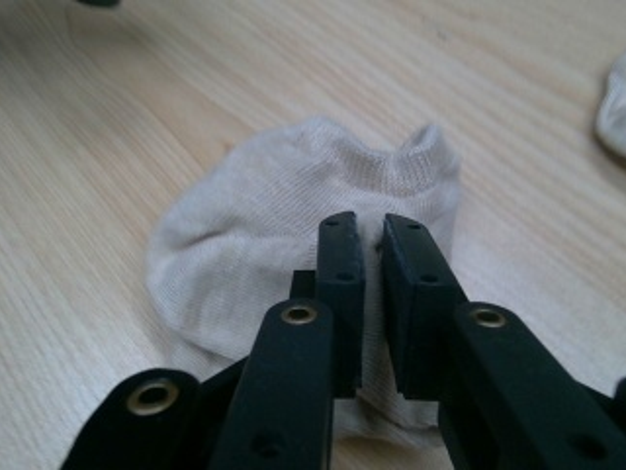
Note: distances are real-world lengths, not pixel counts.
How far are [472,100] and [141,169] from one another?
12.9cm

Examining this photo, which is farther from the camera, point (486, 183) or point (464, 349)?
point (486, 183)

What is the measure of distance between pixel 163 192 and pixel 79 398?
0.07 meters

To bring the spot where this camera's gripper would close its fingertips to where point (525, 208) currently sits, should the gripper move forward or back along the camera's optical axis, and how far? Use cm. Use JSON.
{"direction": "forward", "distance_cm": 2.7}

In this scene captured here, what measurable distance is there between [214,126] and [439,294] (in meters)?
0.12

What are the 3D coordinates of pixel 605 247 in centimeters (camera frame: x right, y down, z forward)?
(9.3, 0.4, 13.0)

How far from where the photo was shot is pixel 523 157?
0.491ft

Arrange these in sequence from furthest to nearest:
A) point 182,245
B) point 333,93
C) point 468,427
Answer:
point 333,93 → point 182,245 → point 468,427

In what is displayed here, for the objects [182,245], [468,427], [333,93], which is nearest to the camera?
[468,427]

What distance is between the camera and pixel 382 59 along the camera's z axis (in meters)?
0.18

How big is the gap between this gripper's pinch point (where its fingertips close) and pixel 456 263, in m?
0.04

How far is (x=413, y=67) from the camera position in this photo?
0.18 m

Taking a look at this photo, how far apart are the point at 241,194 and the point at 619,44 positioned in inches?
7.31

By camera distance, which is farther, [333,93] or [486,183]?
[333,93]

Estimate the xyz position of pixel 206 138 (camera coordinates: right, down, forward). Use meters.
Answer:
(-0.040, -0.037, 0.163)

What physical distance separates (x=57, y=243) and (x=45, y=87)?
0.265ft

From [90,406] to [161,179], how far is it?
0.250 feet

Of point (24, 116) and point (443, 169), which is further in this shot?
point (24, 116)

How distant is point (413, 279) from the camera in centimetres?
7.4

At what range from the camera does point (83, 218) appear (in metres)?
0.15

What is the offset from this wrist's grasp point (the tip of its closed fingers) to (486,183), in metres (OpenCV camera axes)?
(0.046, -0.025, 0.033)

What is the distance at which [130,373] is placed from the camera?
12.0 cm

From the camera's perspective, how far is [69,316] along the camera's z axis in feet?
0.43

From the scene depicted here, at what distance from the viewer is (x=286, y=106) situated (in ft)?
0.56

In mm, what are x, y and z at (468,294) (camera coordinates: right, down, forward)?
(47, 18, 125)

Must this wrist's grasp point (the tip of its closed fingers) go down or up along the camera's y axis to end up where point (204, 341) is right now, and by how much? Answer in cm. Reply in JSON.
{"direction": "down", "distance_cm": 1.8}

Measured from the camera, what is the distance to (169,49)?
19.1 centimetres
